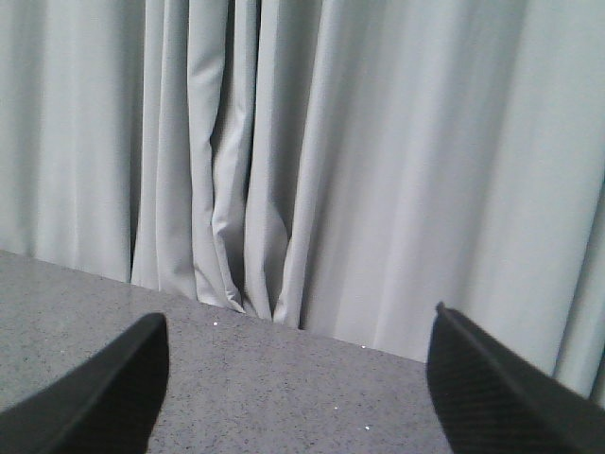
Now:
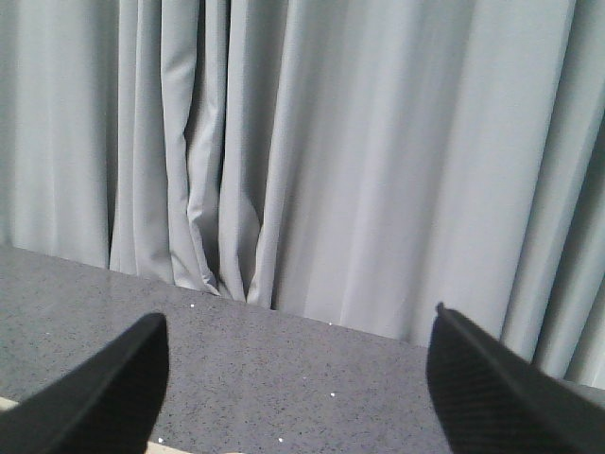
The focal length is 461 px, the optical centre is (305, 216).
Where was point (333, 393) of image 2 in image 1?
[367, 427]
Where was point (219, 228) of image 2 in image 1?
[245, 241]
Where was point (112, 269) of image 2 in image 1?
[134, 283]
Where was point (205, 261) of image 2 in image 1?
[230, 276]
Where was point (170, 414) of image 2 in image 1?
[187, 446]
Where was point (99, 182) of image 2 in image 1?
[122, 191]
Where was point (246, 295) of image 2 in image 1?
[272, 314]
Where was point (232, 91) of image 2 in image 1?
[261, 94]
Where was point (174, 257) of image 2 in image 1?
[197, 272]
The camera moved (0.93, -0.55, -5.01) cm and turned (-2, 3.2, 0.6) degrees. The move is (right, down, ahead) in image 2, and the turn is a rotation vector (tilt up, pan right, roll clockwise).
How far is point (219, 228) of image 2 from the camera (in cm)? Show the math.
Same point in image 1: (245, 241)
Lens distortion: small
Corrected for the turn = (245, 241) rotated by (2, -3.2, -0.6) degrees = (219, 226)
Parallax in y = 226 - 228 = -2 px, too small to triangulate
Depth ≈ 71.4 cm
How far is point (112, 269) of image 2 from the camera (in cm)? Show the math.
Same point in image 1: (134, 283)
Lens distortion: small
Corrected for the turn = (134, 283) rotated by (2, -3.2, -0.6) degrees = (106, 270)
Parallax in x = 106 - 112 = -6 px, too small to triangulate
Depth ≈ 79.2 cm
